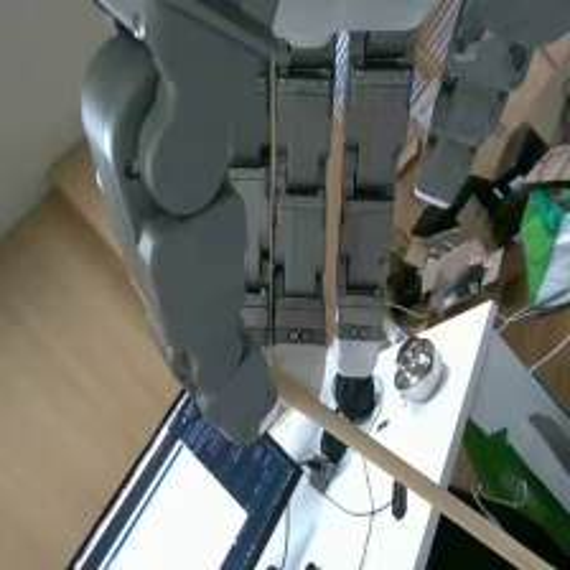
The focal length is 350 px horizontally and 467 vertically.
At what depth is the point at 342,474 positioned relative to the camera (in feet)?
2.81

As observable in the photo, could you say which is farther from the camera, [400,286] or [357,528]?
[400,286]

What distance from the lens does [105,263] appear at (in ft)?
8.12

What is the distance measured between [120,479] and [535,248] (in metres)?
2.56

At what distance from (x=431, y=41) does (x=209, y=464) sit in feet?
8.92

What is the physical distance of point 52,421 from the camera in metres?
2.17

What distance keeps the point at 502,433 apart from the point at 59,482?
2383mm

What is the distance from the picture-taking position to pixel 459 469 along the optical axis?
153.5 centimetres

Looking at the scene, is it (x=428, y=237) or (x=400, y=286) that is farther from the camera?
(x=400, y=286)

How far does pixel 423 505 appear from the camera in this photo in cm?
57.4

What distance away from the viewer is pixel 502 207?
2.10 meters

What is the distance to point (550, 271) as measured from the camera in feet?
5.06

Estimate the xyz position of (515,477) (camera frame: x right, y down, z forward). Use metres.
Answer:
(0.675, 0.435, 1.030)

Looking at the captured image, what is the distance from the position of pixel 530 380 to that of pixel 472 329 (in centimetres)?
15.4

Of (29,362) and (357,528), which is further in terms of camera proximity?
(29,362)

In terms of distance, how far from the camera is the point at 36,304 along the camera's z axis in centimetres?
229.1

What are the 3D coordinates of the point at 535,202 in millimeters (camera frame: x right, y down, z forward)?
(1184, -295, 1658)

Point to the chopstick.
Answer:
(395, 464)
